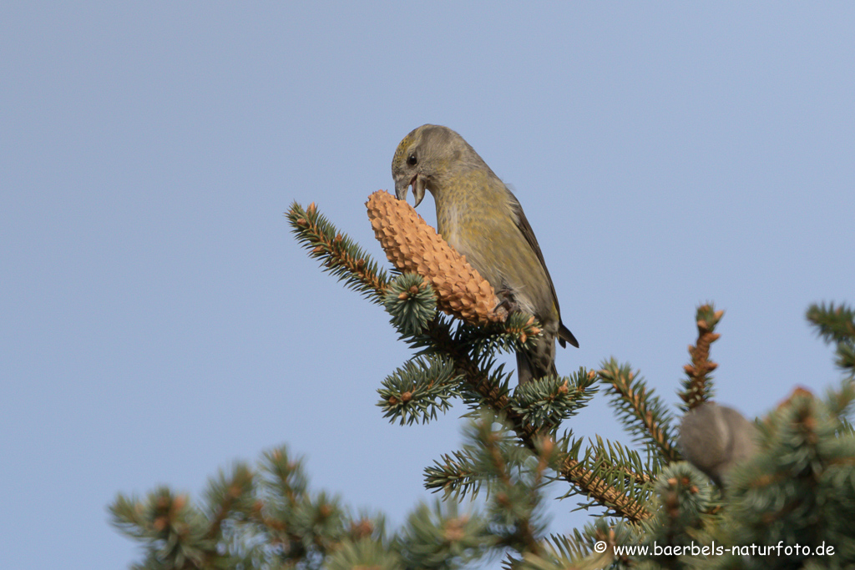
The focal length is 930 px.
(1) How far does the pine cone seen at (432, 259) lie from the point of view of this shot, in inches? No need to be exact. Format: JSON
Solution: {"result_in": 19}
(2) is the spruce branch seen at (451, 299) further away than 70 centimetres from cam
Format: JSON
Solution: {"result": false}
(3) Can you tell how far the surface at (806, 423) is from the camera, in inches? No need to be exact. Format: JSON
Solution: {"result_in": 12}
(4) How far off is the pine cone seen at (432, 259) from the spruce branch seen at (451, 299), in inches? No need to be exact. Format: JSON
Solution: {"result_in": 1}
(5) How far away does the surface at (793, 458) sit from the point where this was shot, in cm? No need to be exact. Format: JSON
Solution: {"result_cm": 31}
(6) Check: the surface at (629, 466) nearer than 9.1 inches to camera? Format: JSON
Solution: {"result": false}
